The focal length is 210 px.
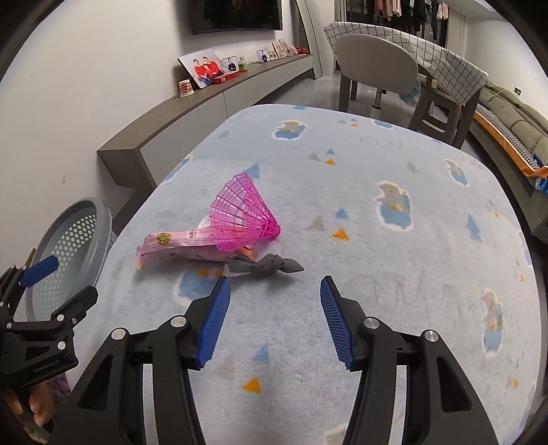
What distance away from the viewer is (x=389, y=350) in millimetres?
59

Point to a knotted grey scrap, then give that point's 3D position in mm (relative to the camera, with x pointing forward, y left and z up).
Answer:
(264, 267), at (184, 10, -30)

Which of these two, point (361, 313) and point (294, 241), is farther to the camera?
point (294, 241)

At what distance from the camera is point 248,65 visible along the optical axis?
50.23 inches

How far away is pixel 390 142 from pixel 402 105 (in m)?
2.337

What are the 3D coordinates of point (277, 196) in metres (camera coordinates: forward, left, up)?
(0.259, -0.003, 0.046)

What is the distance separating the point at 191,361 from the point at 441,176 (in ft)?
1.387

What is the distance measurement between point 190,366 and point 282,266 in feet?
0.418

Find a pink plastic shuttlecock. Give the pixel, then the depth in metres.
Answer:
(243, 216), 0.183 metres

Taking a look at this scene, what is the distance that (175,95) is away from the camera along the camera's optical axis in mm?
856

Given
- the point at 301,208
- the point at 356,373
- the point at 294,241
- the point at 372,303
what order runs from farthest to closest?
the point at 301,208 → the point at 294,241 → the point at 372,303 → the point at 356,373

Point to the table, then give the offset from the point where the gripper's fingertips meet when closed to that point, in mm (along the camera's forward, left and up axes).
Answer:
[394, 257], offset (71, -127, 11)

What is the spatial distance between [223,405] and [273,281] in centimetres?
12.5

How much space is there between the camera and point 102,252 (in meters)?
0.209

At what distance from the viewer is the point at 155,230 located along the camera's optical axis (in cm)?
23.8

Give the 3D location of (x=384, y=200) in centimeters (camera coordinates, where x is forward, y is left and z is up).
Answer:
(24.9, -14.4, 4.4)

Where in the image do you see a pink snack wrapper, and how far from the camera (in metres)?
[178,245], 0.183 metres

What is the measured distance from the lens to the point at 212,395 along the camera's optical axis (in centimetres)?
13.1

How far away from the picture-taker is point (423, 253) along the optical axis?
200mm

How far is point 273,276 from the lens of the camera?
0.197 meters

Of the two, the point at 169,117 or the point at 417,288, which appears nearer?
the point at 417,288
